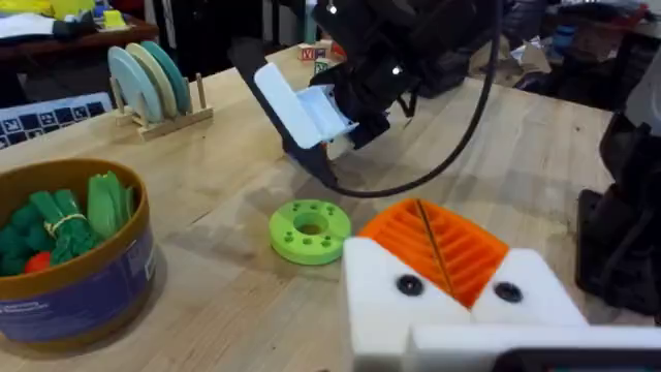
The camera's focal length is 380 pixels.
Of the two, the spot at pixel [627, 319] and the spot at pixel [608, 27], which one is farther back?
spot at pixel [608, 27]

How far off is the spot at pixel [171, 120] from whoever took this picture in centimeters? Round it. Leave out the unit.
58

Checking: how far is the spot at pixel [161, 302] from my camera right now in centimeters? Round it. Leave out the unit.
33

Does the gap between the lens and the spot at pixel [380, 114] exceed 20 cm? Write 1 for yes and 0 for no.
1

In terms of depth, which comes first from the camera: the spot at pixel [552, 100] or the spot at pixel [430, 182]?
spot at pixel [430, 182]

